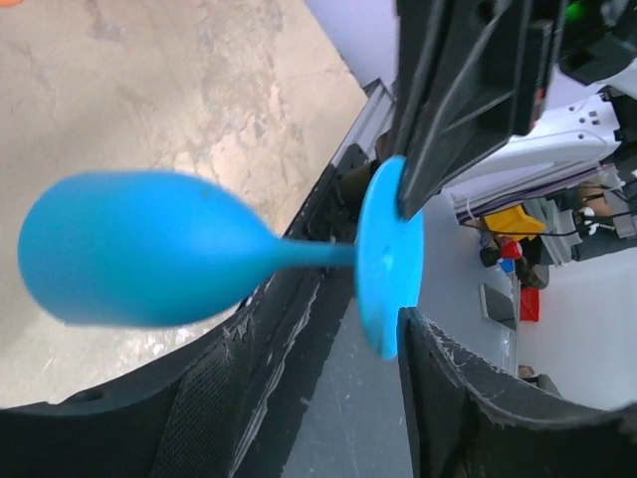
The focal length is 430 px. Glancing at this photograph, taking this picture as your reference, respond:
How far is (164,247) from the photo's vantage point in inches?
5.73

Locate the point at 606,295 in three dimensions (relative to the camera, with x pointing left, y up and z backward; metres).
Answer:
(-1.951, -0.380, -2.712)

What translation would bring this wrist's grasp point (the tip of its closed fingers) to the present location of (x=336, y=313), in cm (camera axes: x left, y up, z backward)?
(-1.6, -5.8, -34.0)

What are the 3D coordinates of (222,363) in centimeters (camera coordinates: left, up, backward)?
(2.3, -3.0, -10.5)

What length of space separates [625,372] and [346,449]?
101.59 inches

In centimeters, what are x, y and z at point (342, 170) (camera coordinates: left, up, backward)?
(-3.4, 9.1, -57.6)

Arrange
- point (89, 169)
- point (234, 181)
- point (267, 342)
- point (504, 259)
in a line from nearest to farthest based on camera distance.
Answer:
point (89, 169) < point (267, 342) < point (234, 181) < point (504, 259)

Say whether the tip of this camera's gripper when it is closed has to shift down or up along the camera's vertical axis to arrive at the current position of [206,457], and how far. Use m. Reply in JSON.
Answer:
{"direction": "down", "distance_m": 0.021}

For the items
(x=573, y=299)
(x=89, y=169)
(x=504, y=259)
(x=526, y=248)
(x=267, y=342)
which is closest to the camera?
(x=89, y=169)

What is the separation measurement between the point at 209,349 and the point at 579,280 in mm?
3432

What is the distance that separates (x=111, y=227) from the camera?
14.8 centimetres

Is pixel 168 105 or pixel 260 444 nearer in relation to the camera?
pixel 260 444

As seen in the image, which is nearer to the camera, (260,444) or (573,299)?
(260,444)

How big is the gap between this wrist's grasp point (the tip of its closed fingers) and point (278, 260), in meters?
0.031

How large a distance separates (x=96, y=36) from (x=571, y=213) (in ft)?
4.423

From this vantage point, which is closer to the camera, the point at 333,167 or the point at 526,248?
the point at 333,167

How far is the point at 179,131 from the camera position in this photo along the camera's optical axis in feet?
1.360

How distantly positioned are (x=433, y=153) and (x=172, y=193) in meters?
0.098

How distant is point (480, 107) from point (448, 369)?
0.129 m

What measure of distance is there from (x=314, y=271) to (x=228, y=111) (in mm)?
197

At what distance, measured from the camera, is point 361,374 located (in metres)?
0.488

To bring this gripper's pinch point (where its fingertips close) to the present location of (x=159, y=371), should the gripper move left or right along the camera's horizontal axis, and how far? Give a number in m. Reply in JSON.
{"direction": "left", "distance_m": 0.038}

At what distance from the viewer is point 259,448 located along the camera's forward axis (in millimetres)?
366

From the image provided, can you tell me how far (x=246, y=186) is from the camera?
456mm

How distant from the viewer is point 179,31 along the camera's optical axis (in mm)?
452

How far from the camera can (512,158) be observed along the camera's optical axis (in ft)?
1.492

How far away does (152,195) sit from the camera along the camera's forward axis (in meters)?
0.153
